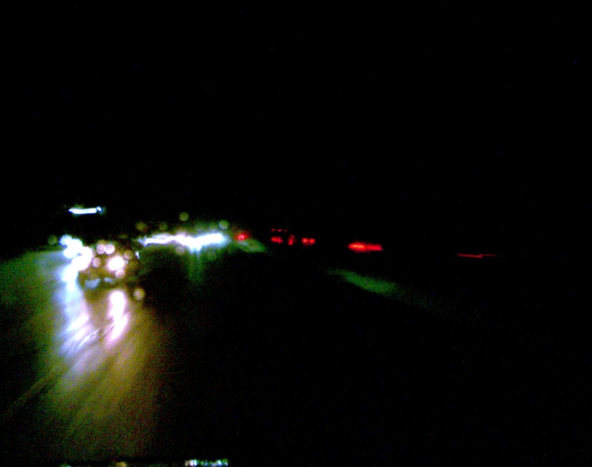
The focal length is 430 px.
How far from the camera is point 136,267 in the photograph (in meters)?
15.5

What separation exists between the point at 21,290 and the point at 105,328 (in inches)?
296

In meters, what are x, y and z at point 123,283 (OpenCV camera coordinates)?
(-5.67, 1.67, 13.63)

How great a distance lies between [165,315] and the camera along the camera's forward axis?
27.8 feet

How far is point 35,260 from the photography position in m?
28.1

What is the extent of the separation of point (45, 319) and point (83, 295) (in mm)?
3331

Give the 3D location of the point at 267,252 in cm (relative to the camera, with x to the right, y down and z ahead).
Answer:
(-174, 110, 2604)

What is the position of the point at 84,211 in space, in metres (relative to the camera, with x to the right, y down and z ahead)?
(-13.08, -1.42, 25.14)

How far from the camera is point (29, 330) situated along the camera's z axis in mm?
7242

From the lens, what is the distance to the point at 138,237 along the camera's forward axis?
3608 cm

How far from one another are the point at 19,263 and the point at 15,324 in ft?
73.6

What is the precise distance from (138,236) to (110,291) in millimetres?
24661

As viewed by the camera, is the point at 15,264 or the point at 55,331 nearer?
the point at 55,331

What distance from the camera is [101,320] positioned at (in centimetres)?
806

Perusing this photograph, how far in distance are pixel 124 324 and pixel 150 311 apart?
4.37ft

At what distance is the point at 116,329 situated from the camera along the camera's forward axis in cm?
731

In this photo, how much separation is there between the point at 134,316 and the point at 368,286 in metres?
4.88

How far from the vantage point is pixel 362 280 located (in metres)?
9.62

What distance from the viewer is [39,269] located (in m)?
21.0
